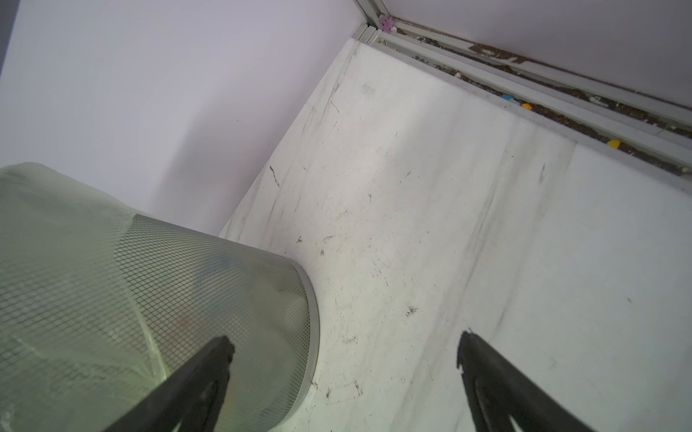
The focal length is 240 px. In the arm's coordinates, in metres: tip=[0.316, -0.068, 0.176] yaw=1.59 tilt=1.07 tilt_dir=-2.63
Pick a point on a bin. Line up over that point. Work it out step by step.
Bin: pixel (188, 292)
Where the gripper would land: (467, 338)
Offset right in the image ≈ -0.173 m
Offset up in the image ≈ 0.031 m
Image right, in the arm's axes = (cos(yaw), sin(yaw)) = (cos(1.59), sin(1.59)) = (-0.019, 1.000)
Image up, in the arm's axes = (-sin(yaw), cos(yaw)) = (-1.000, -0.019)
Move = offset right × image right + offset up × image up = -0.173 × (-0.019, 1.000) + 0.031 × (-1.000, -0.019) = (-0.028, -0.174) m
Target = tip + move = (0.316, -0.068) + (-0.028, -0.174) = (0.288, -0.242) m
Distance to move = √((-0.028)² + (-0.174)²) = 0.176 m
Lined up to begin with (within 0.02 m)? 0.176 ≥ 0.02, so no
